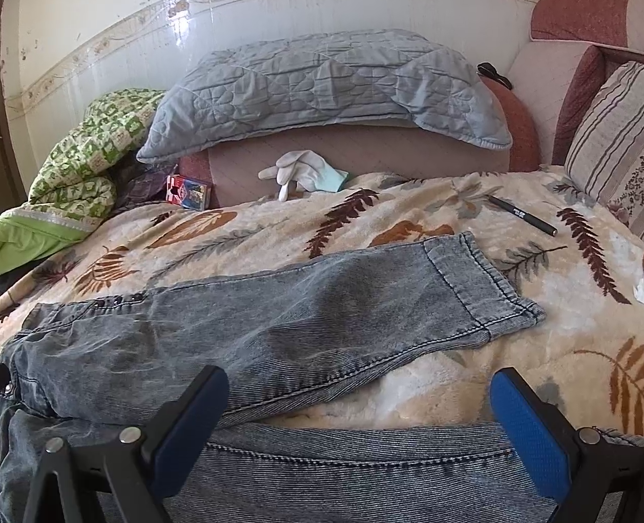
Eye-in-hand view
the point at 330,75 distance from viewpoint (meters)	0.443
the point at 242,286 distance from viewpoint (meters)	0.345
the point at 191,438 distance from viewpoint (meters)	0.077
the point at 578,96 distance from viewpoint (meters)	0.459
